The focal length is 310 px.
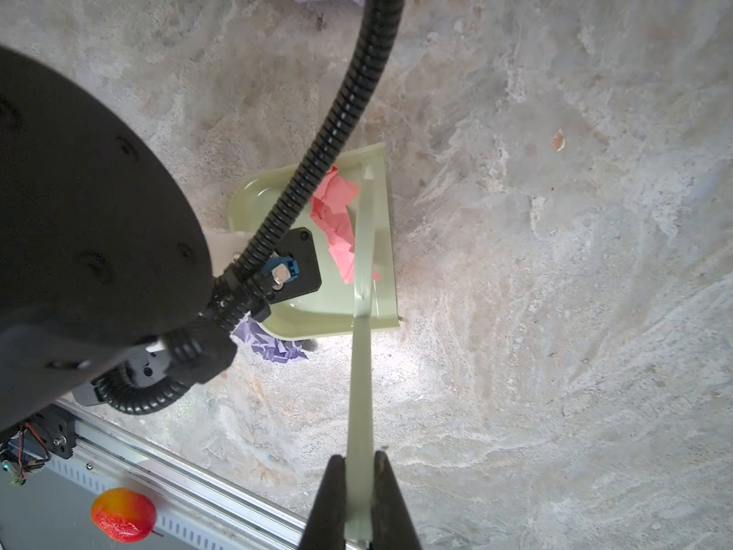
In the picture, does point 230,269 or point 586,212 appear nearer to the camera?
point 230,269

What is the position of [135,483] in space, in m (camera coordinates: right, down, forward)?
(-0.308, 0.258, 0.375)

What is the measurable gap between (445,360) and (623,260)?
0.138m

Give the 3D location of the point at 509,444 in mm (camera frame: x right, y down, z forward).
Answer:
(123, 138, 266)

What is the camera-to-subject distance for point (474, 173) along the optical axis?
226 mm

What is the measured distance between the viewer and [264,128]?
24.7 cm

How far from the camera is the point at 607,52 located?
199 mm

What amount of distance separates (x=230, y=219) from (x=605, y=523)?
0.409 meters

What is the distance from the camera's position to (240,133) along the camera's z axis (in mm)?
252

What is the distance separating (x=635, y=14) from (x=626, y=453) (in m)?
0.280

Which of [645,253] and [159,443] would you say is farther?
[159,443]

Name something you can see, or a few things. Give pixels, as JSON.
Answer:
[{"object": "thin green sweeper blade", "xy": [362, 371]}]

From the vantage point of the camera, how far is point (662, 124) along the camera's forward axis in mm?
201

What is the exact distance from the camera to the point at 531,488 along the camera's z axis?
271 millimetres

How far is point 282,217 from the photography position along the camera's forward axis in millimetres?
125

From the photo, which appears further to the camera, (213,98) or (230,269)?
(213,98)

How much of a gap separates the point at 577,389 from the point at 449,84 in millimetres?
231

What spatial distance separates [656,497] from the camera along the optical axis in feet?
0.824
